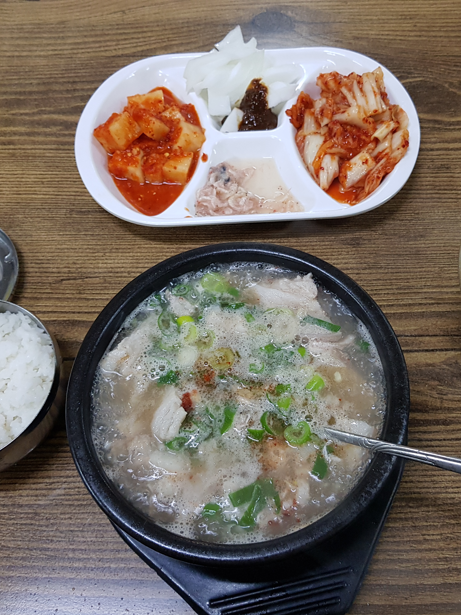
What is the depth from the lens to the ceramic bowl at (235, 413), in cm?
33.4
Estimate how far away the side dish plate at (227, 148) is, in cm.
46.9
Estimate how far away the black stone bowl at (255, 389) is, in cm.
33.4
